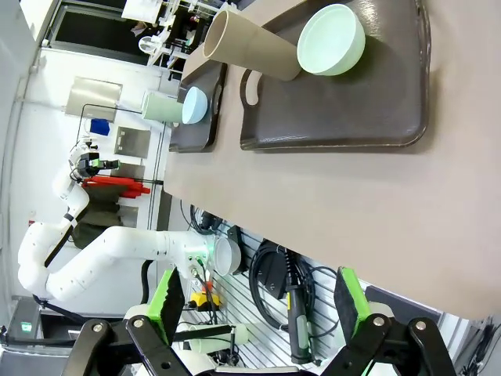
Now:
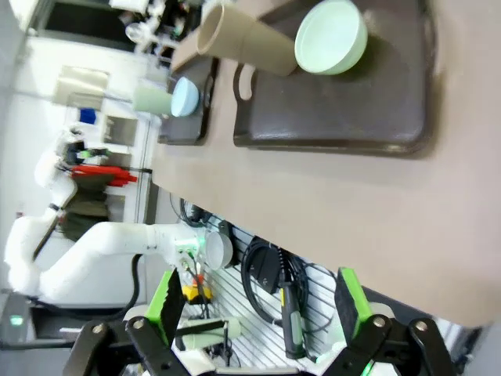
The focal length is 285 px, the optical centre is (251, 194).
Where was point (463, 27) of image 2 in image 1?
[456, 23]
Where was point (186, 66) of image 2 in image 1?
[196, 76]
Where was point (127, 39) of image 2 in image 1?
[140, 52]
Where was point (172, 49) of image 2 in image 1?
[183, 61]
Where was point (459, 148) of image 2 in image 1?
[457, 141]
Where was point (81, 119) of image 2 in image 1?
[93, 130]
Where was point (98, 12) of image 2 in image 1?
[109, 23]
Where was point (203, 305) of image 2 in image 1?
[211, 312]
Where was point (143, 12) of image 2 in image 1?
[153, 23]
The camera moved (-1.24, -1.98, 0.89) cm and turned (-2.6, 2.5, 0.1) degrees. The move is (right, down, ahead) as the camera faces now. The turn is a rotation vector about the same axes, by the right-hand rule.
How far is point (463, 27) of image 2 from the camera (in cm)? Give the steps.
Same point in image 1: (456, 23)
Lens distortion: too large to triangulate
Depth: about 22.0 cm
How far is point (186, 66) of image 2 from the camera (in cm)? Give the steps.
Same point in image 1: (196, 76)
Lens distortion: too large to triangulate
Depth: about 89.3 cm
